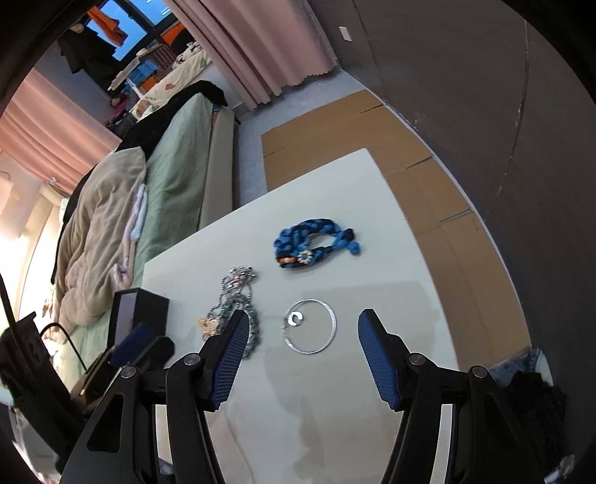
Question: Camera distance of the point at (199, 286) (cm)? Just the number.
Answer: 29.3

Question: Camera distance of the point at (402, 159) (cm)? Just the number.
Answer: 75.2

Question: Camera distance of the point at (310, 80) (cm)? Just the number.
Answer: 131.3

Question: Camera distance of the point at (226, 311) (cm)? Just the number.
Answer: 25.6

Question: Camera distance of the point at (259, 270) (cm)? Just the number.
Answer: 25.8

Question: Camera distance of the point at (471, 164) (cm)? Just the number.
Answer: 48.3

